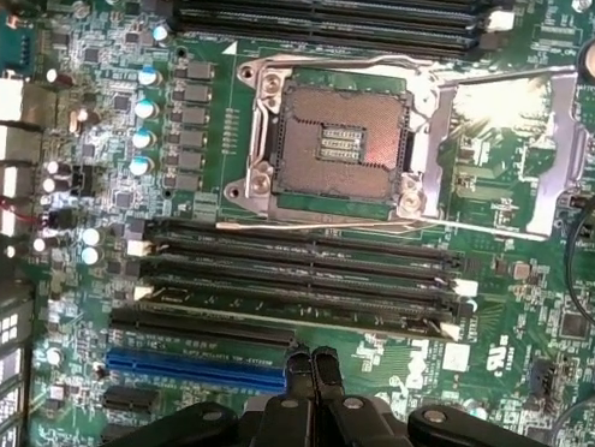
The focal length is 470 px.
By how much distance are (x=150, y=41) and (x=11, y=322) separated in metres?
0.147

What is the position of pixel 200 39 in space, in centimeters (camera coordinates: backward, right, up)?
(-21.9, -4.5, 8.6)

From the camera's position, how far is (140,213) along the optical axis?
22.6 cm

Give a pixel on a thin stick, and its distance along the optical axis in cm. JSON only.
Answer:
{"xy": [302, 303], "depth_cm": 22.4}

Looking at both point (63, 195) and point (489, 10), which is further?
point (63, 195)

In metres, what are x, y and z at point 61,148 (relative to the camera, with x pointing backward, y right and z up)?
(-0.224, -0.115, 0.037)

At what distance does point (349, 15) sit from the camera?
0.215m

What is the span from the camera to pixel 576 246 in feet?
0.733

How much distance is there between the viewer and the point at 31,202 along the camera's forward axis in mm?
225

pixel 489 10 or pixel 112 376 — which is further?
pixel 112 376

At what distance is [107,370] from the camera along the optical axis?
233mm

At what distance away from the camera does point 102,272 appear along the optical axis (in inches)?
9.00

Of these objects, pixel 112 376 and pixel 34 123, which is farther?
pixel 112 376

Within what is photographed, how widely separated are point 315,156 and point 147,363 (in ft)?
0.416

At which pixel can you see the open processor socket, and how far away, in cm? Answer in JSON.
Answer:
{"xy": [335, 142], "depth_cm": 22.1}

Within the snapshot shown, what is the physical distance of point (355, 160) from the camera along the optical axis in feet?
0.726

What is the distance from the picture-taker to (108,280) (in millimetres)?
229

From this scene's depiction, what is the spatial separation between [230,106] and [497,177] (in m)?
0.128

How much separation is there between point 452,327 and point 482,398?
0.170 ft
